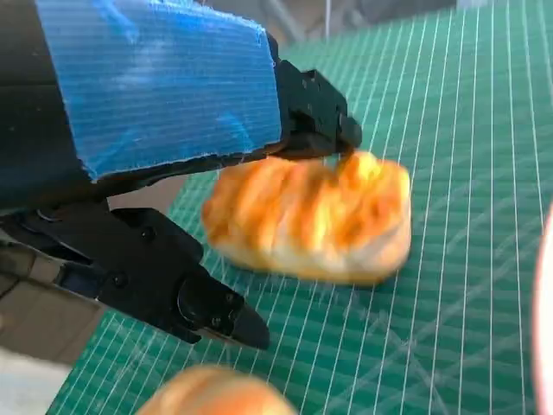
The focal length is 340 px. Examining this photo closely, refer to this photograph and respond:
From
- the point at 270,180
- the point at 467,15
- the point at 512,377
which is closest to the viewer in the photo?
the point at 512,377

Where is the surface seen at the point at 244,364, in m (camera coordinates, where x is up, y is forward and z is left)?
(-0.074, 0.162, 0.015)

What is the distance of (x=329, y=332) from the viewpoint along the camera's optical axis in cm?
15.5

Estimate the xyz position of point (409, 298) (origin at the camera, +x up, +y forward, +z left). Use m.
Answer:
(-0.040, 0.150, -0.060)

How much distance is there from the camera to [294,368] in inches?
5.97

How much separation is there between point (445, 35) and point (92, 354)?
1.083 feet

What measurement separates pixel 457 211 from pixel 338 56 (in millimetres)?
194

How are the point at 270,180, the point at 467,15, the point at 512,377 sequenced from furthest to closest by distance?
the point at 467,15 > the point at 270,180 > the point at 512,377

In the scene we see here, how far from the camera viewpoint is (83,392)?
189 millimetres

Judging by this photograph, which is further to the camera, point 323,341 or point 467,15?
point 467,15

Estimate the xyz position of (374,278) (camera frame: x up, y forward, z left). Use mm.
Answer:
(-31, 150, -44)

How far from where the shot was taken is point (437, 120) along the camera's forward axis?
0.679ft

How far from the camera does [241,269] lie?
19.7 cm

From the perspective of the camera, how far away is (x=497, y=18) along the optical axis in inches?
9.56

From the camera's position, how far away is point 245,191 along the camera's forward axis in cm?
16.4

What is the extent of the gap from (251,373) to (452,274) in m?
0.102

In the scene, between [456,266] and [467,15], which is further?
[467,15]

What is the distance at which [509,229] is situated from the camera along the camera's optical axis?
0.495 ft

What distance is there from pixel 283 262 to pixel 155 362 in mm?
94

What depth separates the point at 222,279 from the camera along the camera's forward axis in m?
0.198

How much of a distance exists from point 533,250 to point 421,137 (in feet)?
0.295

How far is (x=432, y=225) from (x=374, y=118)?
3.76 inches

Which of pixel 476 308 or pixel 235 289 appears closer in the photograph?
pixel 476 308
